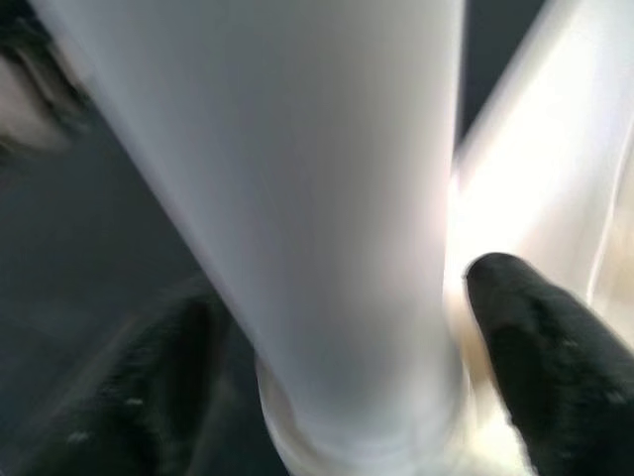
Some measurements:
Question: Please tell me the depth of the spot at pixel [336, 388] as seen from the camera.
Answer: 8.3 centimeters

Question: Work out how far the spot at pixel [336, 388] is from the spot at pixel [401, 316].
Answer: 2.2 centimeters

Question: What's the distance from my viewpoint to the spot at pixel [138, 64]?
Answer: 6.0 centimeters

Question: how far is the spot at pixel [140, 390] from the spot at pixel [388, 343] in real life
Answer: 4.3 centimeters

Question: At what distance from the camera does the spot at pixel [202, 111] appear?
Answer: 6.3 centimeters

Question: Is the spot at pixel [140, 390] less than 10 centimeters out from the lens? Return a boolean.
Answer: true

